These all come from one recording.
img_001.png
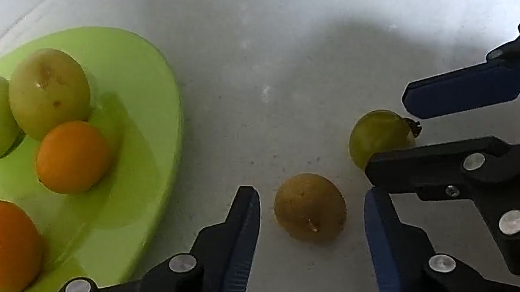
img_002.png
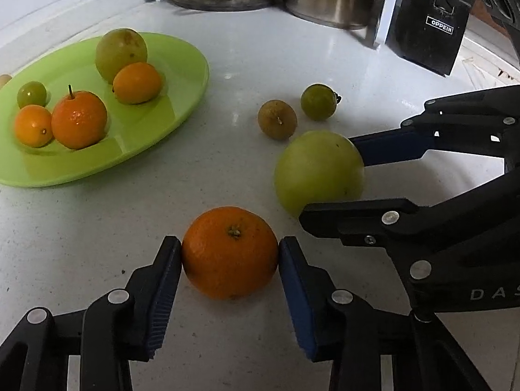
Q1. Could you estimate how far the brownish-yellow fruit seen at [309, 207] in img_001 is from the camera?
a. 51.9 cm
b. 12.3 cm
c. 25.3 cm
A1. b

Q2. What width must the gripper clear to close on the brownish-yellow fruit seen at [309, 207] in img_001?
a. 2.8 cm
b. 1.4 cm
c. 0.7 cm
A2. a

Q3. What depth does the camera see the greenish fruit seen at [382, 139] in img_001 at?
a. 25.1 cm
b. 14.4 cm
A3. b

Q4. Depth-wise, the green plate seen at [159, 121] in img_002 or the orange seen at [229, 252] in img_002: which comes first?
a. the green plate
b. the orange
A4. b

